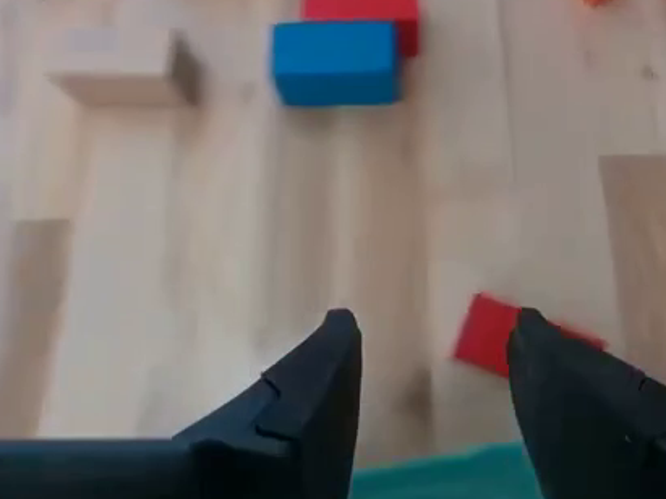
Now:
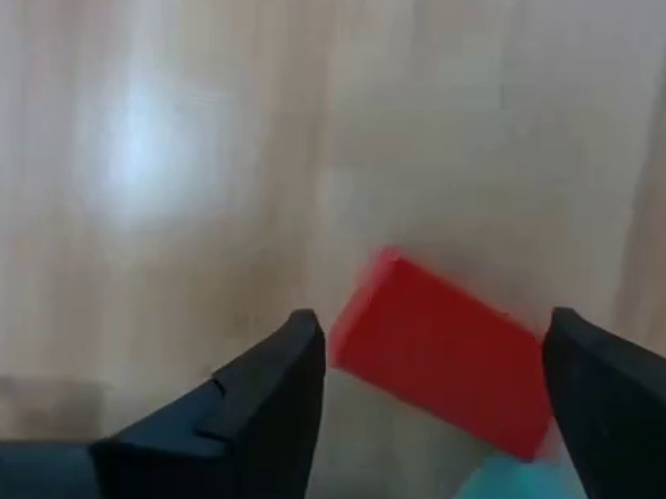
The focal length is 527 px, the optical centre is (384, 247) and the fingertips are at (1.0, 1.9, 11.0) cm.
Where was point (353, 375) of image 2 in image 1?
[470, 364]
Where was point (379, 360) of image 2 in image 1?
[484, 354]
